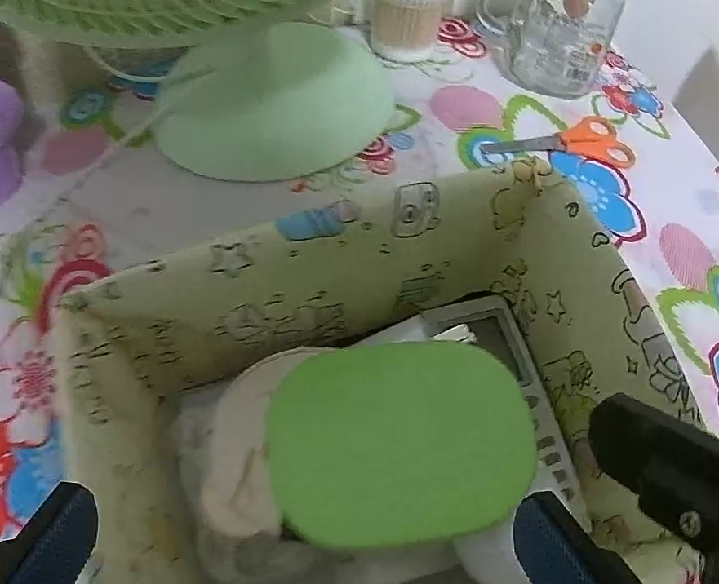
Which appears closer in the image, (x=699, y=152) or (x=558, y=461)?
(x=558, y=461)

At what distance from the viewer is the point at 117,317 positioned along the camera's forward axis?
160 millimetres

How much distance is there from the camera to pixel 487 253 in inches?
8.30

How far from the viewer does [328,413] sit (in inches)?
6.59

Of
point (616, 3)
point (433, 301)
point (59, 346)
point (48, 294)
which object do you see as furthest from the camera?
point (616, 3)

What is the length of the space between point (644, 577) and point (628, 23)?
0.62 m

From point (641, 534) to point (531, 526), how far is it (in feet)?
0.32

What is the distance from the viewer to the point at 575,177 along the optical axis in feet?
1.05

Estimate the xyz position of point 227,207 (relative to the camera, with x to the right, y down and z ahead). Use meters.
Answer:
(-0.079, -0.052, 0.294)

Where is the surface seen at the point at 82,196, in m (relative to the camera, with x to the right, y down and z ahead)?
(-0.184, -0.069, 0.298)

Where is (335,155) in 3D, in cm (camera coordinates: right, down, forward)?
(-1.4, -8.7, 31.2)

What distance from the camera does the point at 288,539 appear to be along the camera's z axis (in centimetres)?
15.4

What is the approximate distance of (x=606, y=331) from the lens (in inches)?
6.76

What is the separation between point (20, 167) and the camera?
0.31 metres

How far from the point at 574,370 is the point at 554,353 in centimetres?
1.5

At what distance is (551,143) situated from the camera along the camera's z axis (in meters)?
0.34

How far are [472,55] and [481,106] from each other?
0.07 m

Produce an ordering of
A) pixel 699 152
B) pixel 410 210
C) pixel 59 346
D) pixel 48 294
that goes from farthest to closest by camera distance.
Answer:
pixel 699 152 → pixel 48 294 → pixel 410 210 → pixel 59 346

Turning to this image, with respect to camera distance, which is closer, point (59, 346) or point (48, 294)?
point (59, 346)

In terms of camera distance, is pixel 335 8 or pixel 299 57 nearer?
pixel 299 57

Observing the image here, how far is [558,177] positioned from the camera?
0.598ft

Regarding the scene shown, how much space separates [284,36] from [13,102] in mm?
206
